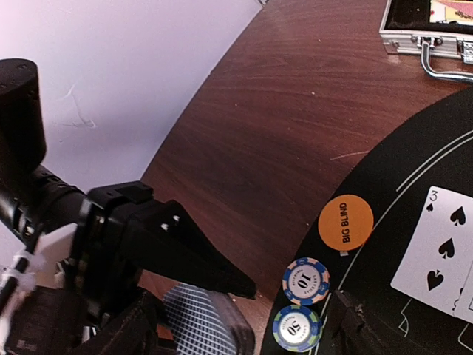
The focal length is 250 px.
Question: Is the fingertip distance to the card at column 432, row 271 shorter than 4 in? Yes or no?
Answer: No

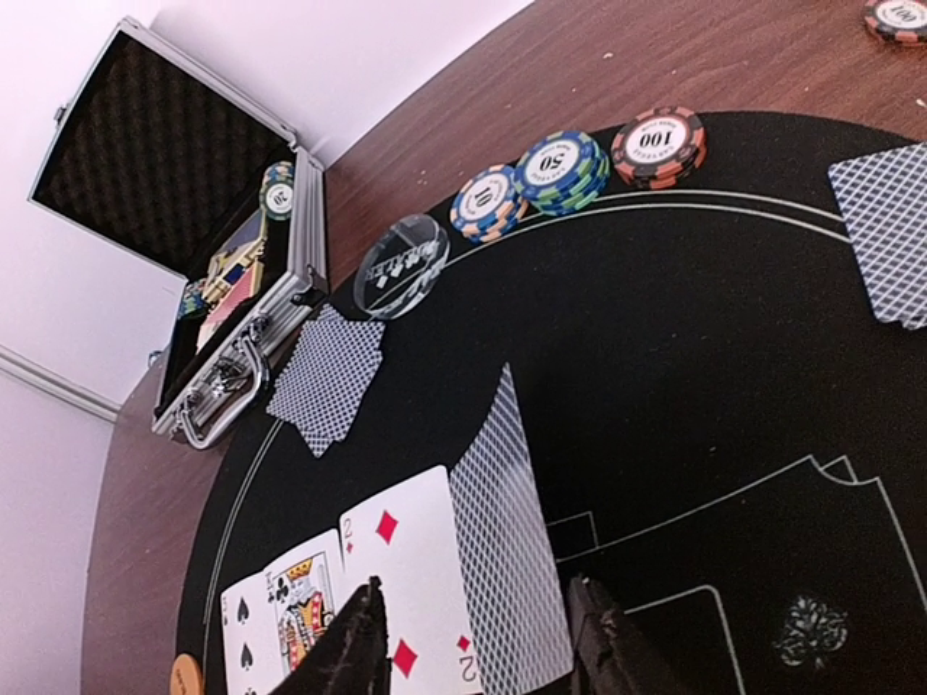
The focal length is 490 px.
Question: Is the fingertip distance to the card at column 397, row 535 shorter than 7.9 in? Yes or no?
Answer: Yes

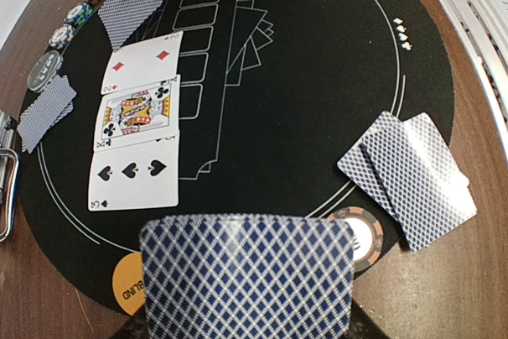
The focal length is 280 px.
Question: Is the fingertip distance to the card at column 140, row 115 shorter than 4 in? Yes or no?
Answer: No

